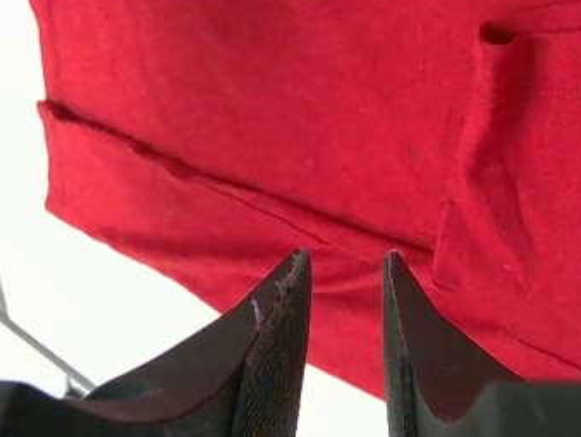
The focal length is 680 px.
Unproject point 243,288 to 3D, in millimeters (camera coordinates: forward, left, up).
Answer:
(122, 8, -12)

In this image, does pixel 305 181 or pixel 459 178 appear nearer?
pixel 459 178

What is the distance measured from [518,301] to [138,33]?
28.8 cm

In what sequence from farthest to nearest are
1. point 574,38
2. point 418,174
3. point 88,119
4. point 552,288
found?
point 88,119
point 418,174
point 552,288
point 574,38

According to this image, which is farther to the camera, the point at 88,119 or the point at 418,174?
the point at 88,119

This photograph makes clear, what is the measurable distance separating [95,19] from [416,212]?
276 mm

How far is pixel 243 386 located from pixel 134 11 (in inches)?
14.90

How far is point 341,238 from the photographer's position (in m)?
0.344

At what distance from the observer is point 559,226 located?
256 millimetres

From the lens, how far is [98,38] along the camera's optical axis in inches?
18.45

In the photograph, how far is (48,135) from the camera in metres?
0.552

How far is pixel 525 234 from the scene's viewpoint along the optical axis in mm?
268

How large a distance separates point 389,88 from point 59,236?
414mm

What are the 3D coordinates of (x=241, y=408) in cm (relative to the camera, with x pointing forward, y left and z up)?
(9.2, 0.6, -2.5)

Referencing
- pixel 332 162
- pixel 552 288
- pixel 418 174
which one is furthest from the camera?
pixel 332 162

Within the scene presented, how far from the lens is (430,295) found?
11.5 cm

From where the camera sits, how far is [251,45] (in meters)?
0.358

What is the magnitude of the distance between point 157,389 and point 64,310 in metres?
0.624

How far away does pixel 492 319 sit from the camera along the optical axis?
0.295 m

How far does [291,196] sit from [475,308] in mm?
123

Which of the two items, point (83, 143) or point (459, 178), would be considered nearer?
point (459, 178)

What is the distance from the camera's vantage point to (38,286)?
70.0cm

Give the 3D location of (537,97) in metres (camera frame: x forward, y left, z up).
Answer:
(0.245, -0.094, 0.046)
